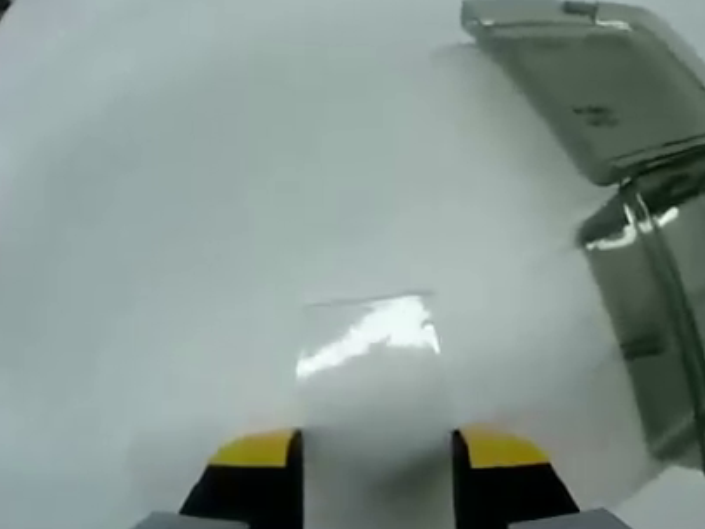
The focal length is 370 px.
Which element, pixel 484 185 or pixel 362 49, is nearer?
pixel 484 185

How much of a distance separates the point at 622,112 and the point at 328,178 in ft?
0.462

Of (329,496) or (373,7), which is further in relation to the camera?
(373,7)

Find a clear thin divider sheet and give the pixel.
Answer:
(366, 336)

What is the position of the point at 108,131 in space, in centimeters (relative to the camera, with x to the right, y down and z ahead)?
(-14.8, -8.1, 17.8)

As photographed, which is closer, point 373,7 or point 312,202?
point 312,202

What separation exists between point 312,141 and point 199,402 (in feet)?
0.398

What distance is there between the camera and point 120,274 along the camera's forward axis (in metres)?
0.150

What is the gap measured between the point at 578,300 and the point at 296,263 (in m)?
0.116

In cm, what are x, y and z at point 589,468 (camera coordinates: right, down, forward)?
(9.5, 8.3, 11.0)

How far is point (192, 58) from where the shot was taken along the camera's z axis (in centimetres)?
18.8

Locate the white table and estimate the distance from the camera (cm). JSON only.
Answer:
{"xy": [201, 185], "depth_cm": 15.9}

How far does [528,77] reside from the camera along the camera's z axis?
132 mm

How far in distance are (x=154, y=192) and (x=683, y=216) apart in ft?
0.890

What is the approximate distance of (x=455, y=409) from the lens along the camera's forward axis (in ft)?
0.406

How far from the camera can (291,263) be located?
0.474 ft

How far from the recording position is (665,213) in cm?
13.7

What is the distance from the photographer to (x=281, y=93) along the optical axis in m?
0.171

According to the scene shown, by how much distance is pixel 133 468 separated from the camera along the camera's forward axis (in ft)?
0.407
